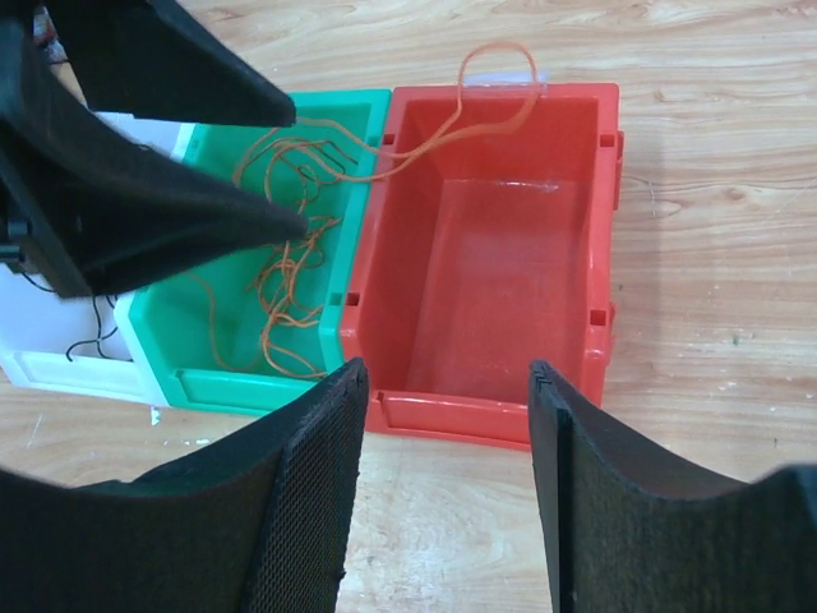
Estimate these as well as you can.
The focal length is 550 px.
What's the camera depth reading for the green bin at column 248, row 390?
Options: 205 mm | 296 mm | 427 mm | 142 mm
Answer: 296 mm
Which direction and how far sideways to align the fingertips with the green bin at column 248, row 390?
Options: 115 mm to the right | 115 mm to the left
Answer: 115 mm to the left
